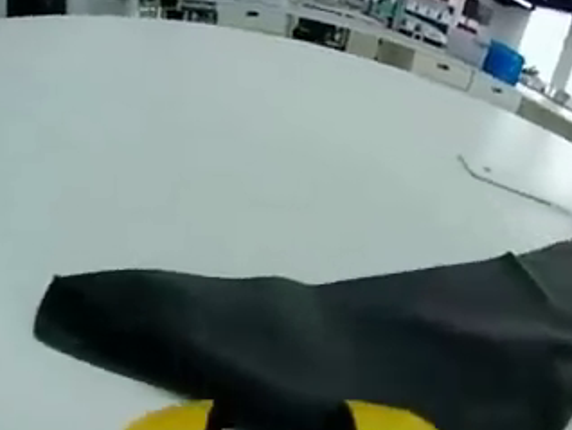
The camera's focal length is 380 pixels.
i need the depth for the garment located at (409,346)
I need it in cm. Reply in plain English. Somewhere near 16.3 cm.
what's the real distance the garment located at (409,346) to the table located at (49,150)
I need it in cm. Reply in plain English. Around 27.7 cm.
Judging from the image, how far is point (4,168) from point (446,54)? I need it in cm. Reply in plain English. About 263.7 cm, straight-line.
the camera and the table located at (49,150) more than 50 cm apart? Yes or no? no
